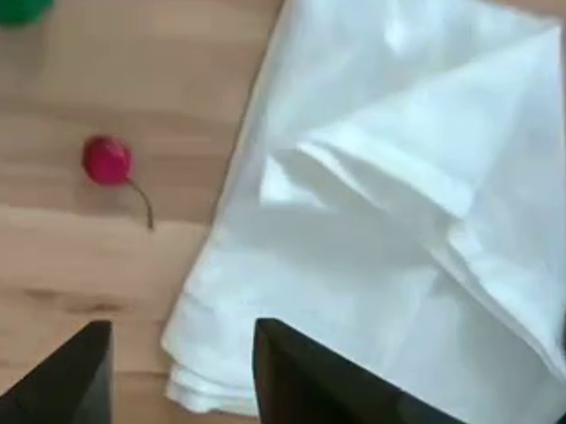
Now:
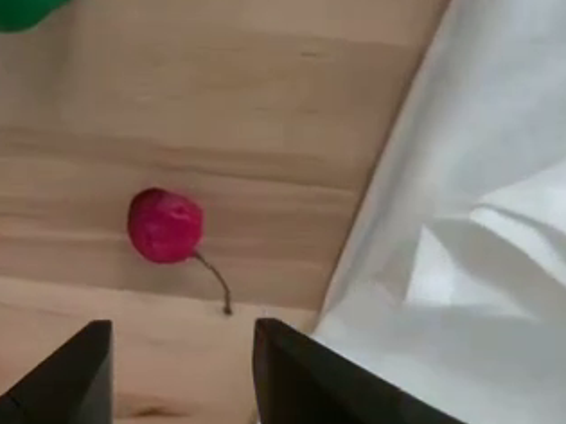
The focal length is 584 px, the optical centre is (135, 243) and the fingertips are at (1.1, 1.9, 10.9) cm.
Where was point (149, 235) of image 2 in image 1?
[96, 166]
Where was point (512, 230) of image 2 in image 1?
[319, 153]
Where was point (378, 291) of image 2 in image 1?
[246, 203]
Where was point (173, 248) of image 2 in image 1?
[113, 175]
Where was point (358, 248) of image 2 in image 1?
[233, 176]
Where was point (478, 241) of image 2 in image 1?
[300, 161]
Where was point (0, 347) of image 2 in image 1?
out of view
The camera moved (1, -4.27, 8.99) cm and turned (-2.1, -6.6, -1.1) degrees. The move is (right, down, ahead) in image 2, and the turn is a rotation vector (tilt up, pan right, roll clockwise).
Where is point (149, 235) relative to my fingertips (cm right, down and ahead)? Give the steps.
In image 1: (96, 166)
Lens distortion: small
Without the rotation = (96, 166) rotated by (2.1, 6.6, 1.1) degrees = (165, 144)
Parallax in y = 144 − 235 = -91 px
Pixels from centre = 144 − 243 = -99 px
Depth = (focal length × move down − pixels from centre × move ahead) / parallax = (584 × (-4.27) − (-99) × 8.99) / (-91) = (-2493.68 − (-890.01)) / (-91) = -1603.67 / (-91) = 17.6 cm
Right of the camera = (x − centre x) × depth / focal length = (149 − 135) × 17.6 / 584 = 0.4 cm
Down from the camera = (y − centre y) × depth / focal length = (235 − 243) × 17.6 / 584 = -0.2 cm
Offset = (right, down, depth) − fingertips = (0.4, -0.2, 17.6) − (1.1, 1.9, 10.9) = (-0.7, -2.1, 6.7) cm
Would the fingertips close on that exact spot? no
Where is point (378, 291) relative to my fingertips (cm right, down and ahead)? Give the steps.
In image 1: (246, 203)
Lens distortion: small
Without the rotation = (246, 203) rotated by (2.1, 6.6, 1.1) degrees = (319, 183)
Parallax in y = 183 − 291 = -108 px
Pixels from centre = 183 − 243 = -60 px
Depth = (focal length × move down − pixels from centre × move ahead) / parallax = (584 × (-4.27) − (-60) × 8.99) / (-108) = (-2493.68 − (-539.4)) / (-108) = -1954.28 / (-108) = 18.1 cm
Right of the camera = (x − centre x) × depth / focal length = (378 − 135) × 18.1 / 584 = 7.5 cm
Down from the camera = (y − centre y) × depth / focal length = (291 − 243) × 18.1 / 584 = 1.5 cm
Offset = (right, down, depth) − fingertips = (7.5, 1.5, 18.1) − (1.1, 1.9, 10.9) = (6.4, -0.4, 7.2) cm
Would the fingertips close on that exact spot? no
